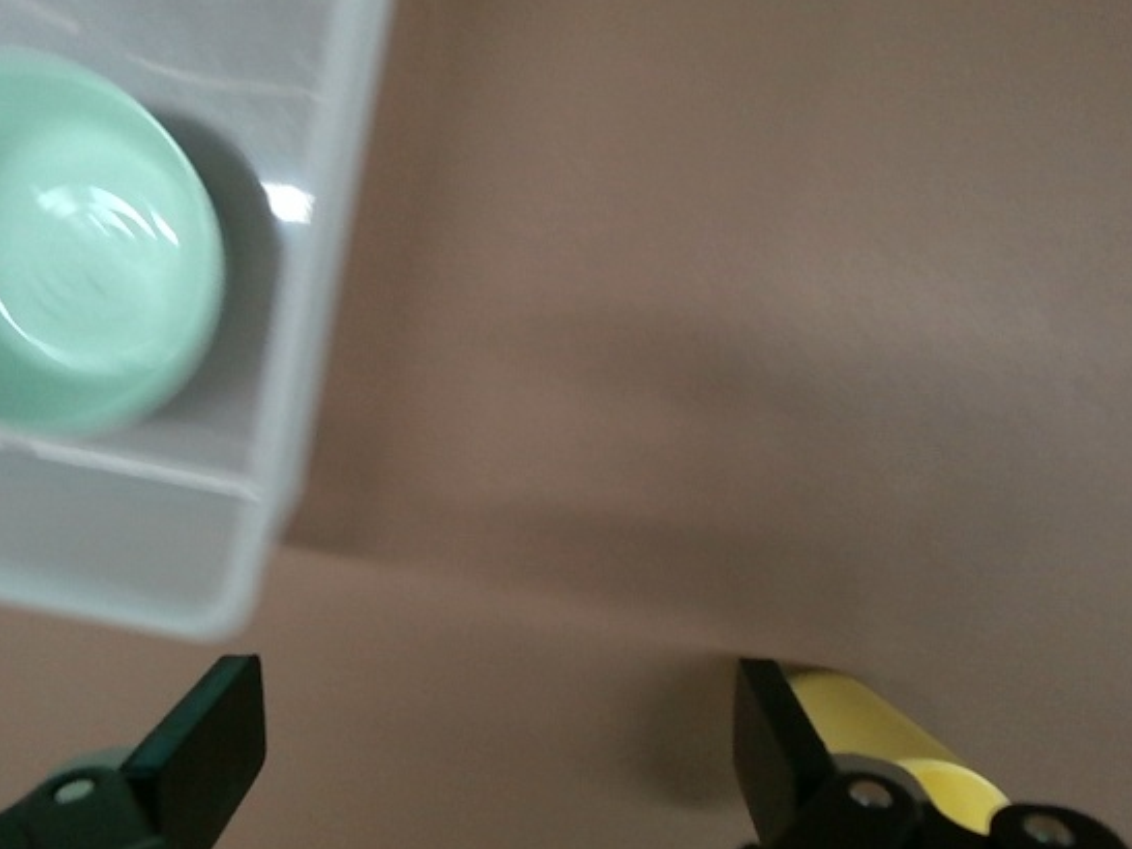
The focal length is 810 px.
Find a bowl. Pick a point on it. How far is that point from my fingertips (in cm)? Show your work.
Where the fingertips would meet: at (498, 705), depth ≈ 16.4 cm
Bowl: at (52, 253), depth ≈ 30.2 cm
Forward = object depth - fingertip depth = 30.2 - 16.4 = 13.8 cm
Right of the fingertips ≈ -17.8 cm
Down from the fingertips ≈ -11.9 cm
Straight-line distance = √(forward² + right² + down²) = √(13.8² + (-17.8)² + (-11.9)²) = 25.5 cm
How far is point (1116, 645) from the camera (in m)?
0.363
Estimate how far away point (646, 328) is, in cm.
32.3
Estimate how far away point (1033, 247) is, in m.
0.330
